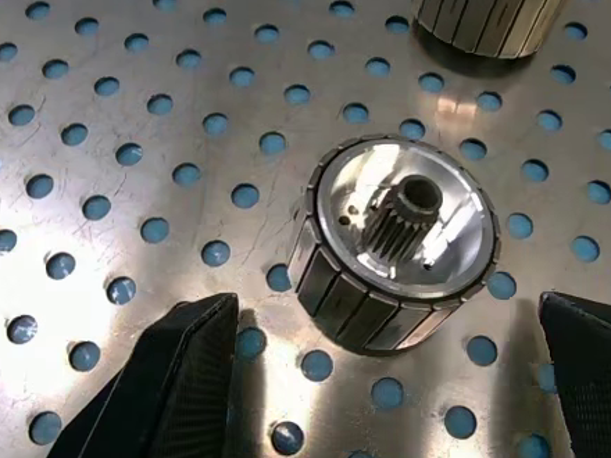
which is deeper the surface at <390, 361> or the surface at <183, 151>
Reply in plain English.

For the surface at <390, 361> versus the surface at <183, 151>, the deeper object is the surface at <183, 151>.

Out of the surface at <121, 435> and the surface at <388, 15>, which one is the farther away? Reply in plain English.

Seen from the camera, of the surface at <121, 435> and the surface at <388, 15> the further one is the surface at <388, 15>.

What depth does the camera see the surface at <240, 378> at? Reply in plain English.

From where the picture was taken, the surface at <240, 378> is about 10.8 centimetres away.

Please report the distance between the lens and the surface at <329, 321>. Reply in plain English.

The surface at <329, 321> has a depth from the camera of 10.6 centimetres.

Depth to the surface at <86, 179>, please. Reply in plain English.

Looking through the camera, the surface at <86, 179> is about 12.8 centimetres away.

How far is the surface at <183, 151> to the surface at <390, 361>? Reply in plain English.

In the real scene, the surface at <183, 151> and the surface at <390, 361> are separated by 6.8 centimetres, point to point.

